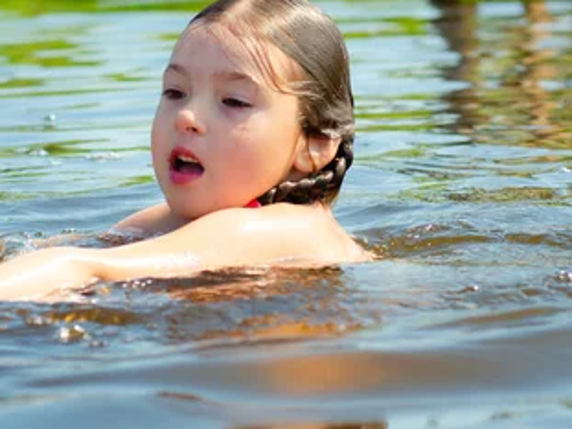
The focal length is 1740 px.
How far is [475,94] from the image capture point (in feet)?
25.5

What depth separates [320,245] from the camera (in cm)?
431

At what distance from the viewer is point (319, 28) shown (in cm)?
442

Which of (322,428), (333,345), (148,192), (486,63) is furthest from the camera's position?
(486,63)

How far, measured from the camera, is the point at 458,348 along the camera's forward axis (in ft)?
10.7

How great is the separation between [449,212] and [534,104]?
2452 mm

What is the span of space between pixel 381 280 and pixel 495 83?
4.17m

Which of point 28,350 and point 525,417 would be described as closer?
point 525,417

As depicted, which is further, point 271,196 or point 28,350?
point 271,196

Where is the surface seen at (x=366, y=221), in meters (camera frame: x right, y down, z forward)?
(0.24, 0.02, 5.21)

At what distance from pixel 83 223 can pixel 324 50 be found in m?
1.23

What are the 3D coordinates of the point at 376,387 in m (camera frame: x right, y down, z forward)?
(0.15, 0.30, 3.03)

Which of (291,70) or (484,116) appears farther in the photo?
(484,116)

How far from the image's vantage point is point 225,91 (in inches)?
166

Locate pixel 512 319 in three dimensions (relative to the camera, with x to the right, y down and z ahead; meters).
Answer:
(0.46, 0.21, 3.56)

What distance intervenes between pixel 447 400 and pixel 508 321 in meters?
0.61

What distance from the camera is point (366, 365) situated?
10.4 feet

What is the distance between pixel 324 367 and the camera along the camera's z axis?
3.15m

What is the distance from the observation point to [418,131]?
690 centimetres

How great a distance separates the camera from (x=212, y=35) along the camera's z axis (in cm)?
421

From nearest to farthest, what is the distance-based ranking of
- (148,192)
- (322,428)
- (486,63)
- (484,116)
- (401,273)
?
(322,428), (401,273), (148,192), (484,116), (486,63)

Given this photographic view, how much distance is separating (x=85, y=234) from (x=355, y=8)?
26.1 ft

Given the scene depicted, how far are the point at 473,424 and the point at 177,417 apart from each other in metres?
0.48
